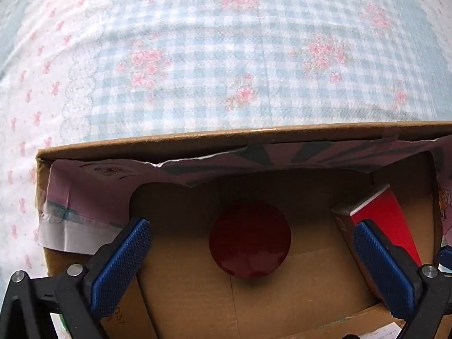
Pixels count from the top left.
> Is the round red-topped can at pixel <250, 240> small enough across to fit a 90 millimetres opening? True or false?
true
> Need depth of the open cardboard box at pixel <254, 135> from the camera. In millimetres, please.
~93 millimetres
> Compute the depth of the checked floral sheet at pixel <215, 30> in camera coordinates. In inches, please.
~8 inches
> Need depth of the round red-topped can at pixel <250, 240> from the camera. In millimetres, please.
~141 millimetres
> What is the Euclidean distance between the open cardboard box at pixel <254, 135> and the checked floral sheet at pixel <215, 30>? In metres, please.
~0.16 metres
